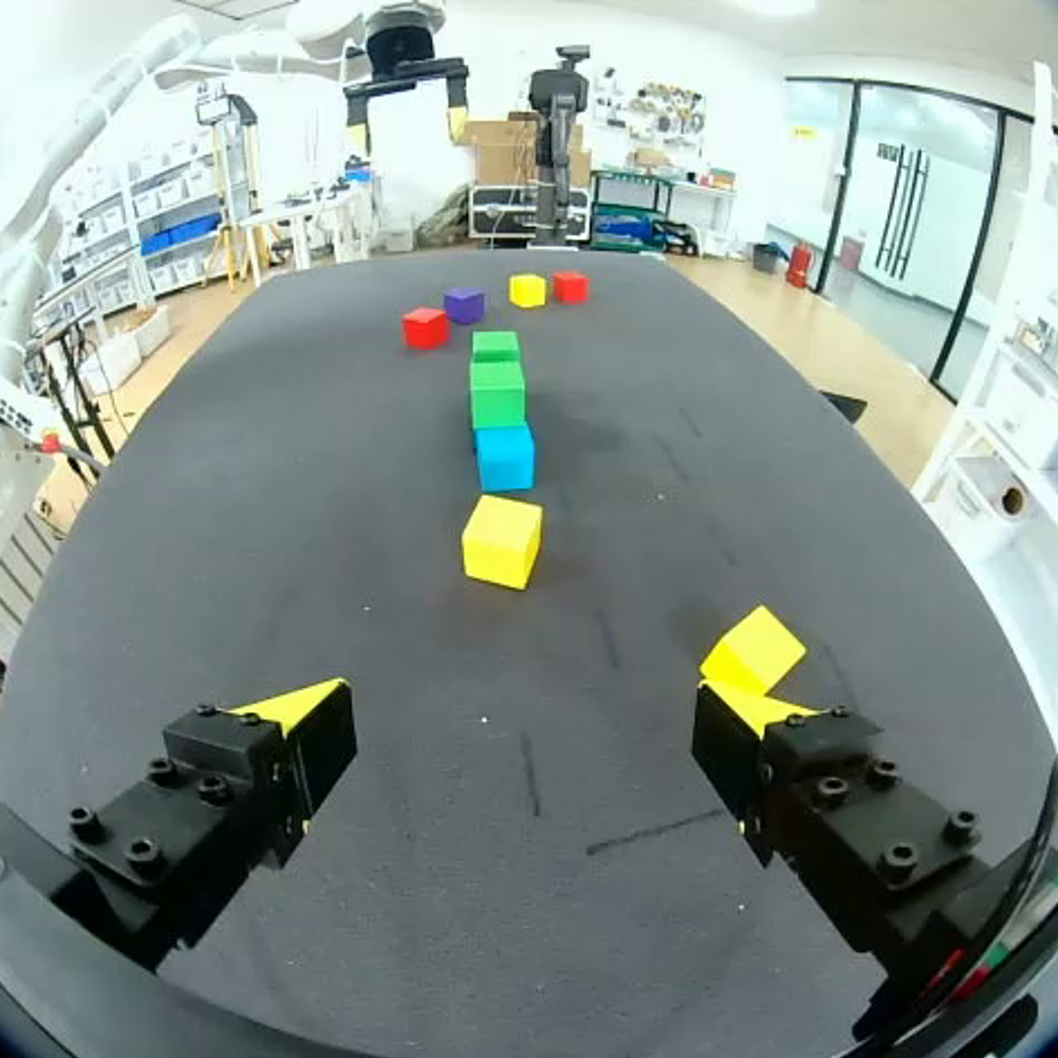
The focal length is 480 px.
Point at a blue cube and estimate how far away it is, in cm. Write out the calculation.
Position in the image: (505, 447)
Edges: (477, 461), (533, 456)
Apparent size = √((533 - 477)² + (461 - 456)²) = 56 px
Real size ≈ 3.2 cm
Distance from the camera = focal length · real size / apparent size = 480 · 3.2 / 56 = 27.4 cm
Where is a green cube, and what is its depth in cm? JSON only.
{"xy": [498, 391], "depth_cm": 25.4}
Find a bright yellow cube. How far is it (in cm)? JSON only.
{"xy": [523, 290], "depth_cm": 48.8}
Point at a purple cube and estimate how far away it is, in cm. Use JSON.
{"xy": [465, 303], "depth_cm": 44.0}
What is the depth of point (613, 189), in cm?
361.6
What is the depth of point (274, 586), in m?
0.220
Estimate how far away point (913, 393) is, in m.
2.277
